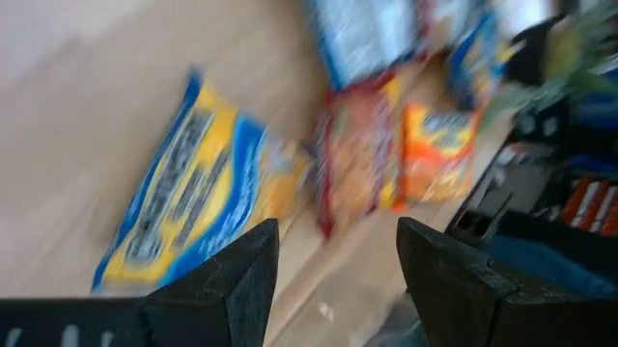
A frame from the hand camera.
To bring the tool in line with the packet at x=438, y=131, nudge it right.
The camera sees the packet at x=438, y=131 at a depth of 13 inches.
